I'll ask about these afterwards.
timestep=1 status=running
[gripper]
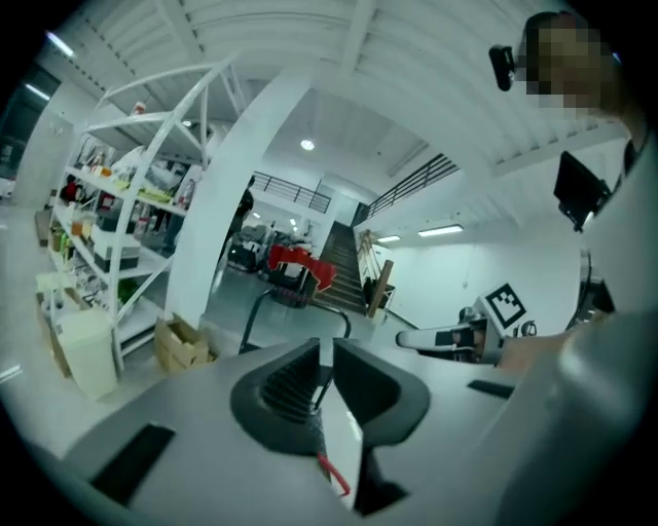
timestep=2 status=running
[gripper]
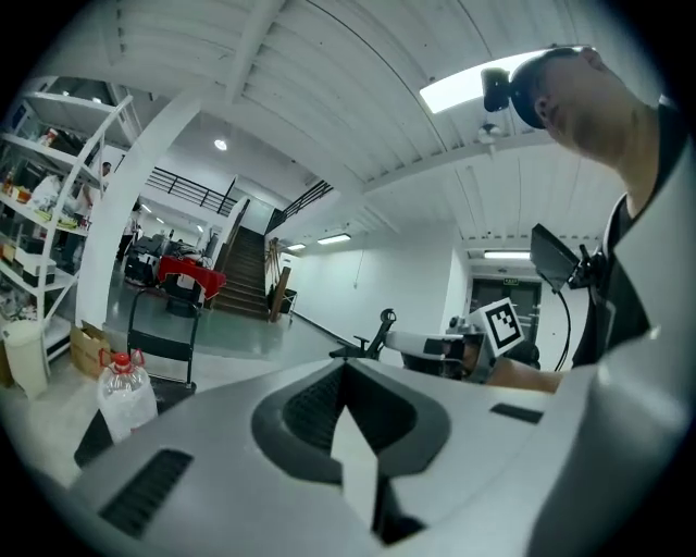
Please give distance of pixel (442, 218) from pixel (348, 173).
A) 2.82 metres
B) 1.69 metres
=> B
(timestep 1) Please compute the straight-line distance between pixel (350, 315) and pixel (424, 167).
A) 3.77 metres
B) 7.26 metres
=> A
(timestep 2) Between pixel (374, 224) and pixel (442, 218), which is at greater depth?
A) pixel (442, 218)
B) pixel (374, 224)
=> B
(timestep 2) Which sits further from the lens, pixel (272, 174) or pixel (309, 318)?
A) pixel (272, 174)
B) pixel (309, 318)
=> A
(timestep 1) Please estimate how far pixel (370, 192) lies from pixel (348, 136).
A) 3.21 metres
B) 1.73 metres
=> A
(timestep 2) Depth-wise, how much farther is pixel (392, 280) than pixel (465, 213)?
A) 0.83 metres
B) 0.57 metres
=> A
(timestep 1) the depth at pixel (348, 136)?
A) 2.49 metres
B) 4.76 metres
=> B
